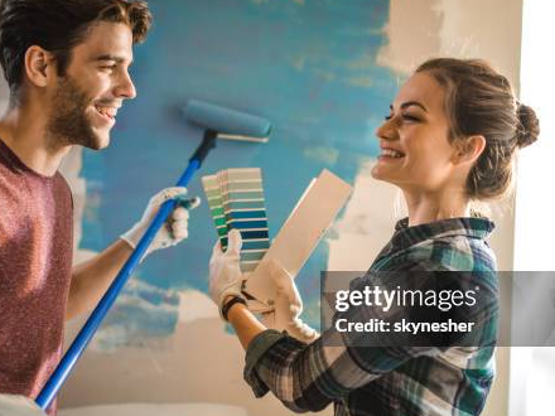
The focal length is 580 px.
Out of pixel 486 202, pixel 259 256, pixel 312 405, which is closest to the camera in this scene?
pixel 312 405

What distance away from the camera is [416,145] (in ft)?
3.91

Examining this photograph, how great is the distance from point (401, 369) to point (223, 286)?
50 centimetres

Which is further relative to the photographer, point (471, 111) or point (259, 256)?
point (259, 256)

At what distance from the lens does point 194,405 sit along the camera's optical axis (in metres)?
1.55

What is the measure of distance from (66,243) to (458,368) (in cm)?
81

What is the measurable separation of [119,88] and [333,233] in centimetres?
70

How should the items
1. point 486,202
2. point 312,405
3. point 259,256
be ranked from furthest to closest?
1. point 259,256
2. point 486,202
3. point 312,405

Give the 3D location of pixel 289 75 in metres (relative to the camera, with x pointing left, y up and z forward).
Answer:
(-0.03, 0.36, 1.59)

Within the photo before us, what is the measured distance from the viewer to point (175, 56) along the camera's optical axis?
156cm

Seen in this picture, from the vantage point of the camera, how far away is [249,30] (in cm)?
157

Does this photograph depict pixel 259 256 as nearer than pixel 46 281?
No

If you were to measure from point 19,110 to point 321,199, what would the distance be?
713mm

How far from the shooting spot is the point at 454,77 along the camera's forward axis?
3.82ft

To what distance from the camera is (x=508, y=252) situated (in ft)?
5.34

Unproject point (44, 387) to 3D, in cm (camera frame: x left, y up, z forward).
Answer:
(42, -32, 103)

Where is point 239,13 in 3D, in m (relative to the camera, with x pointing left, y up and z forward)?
(0.10, 0.52, 1.57)

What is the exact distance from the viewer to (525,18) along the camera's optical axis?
69.3 inches

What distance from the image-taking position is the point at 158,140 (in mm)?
1558

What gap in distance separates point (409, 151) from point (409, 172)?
0.04 metres

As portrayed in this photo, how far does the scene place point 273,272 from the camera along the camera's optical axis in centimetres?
143

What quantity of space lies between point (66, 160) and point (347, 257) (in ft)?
2.63

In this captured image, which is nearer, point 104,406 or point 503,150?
point 503,150
